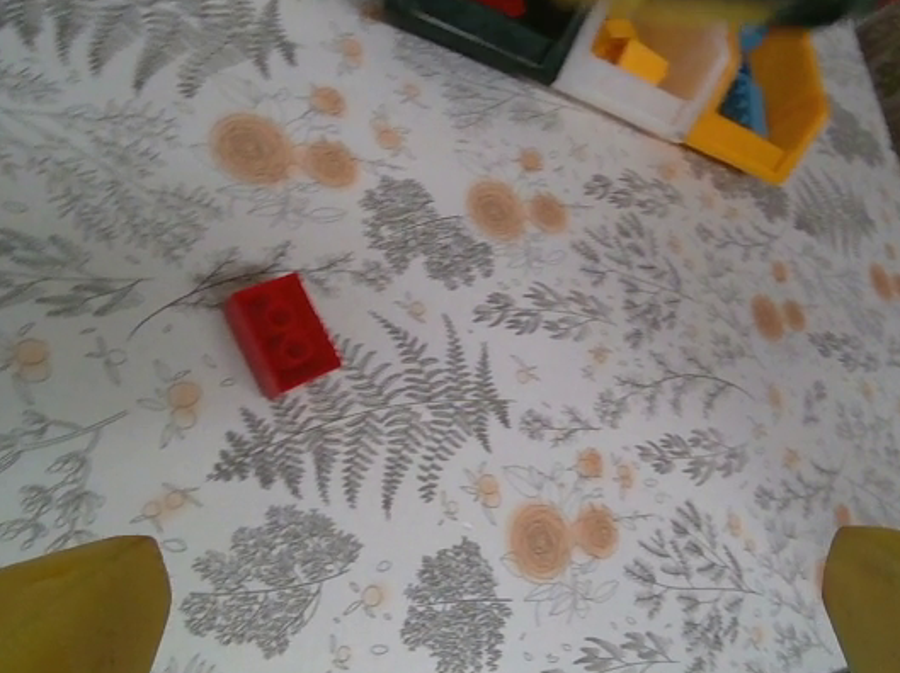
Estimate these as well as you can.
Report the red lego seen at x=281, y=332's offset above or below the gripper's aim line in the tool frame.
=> down 5.9 cm
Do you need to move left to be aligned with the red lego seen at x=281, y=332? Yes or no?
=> yes
